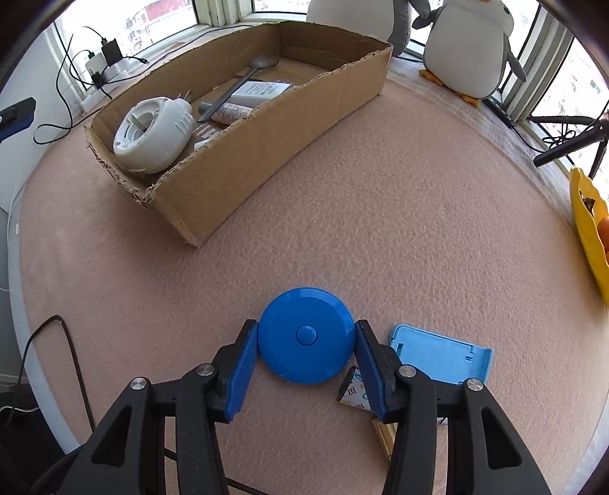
* **depth reading for point column 460, row 289:** 5 in
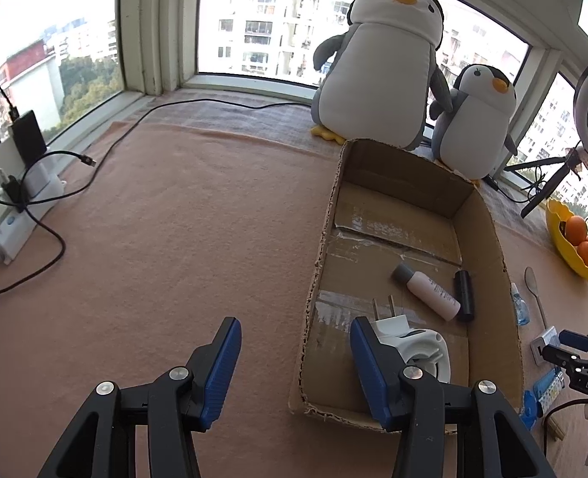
* **depth reading for point column 371, row 393:** 3 in
